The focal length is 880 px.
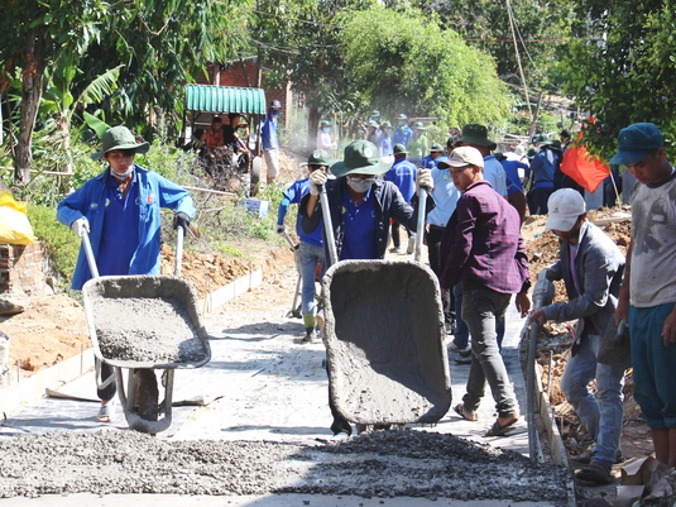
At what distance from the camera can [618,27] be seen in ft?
25.5

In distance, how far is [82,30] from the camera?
11041mm

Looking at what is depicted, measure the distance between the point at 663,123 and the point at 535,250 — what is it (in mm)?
8196

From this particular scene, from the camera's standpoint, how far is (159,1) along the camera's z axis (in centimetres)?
1475

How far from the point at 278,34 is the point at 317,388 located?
27388 mm

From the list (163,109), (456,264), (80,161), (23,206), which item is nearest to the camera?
(456,264)

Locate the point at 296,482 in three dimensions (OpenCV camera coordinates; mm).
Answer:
(-206, 1133, 4367)

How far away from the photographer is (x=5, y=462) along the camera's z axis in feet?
15.3

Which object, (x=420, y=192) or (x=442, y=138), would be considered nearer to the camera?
(x=420, y=192)

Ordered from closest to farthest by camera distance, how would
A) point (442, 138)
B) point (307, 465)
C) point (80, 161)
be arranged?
point (307, 465)
point (80, 161)
point (442, 138)

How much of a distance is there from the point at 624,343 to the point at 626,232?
9.75m

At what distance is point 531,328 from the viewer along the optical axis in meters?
4.79

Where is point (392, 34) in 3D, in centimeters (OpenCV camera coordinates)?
(189, -762, 3073)

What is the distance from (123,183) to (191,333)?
4.24 feet

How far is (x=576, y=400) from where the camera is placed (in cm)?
520

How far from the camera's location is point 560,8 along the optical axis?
1375 inches

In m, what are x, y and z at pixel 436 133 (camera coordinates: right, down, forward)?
(3.28, -3.99, 29.31)

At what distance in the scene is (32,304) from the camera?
911cm

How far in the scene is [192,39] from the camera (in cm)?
1708

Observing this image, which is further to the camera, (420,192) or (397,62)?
(397,62)

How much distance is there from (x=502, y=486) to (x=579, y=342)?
1.26m

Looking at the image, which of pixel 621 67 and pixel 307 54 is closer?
pixel 621 67

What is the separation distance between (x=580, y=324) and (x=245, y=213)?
11141 mm
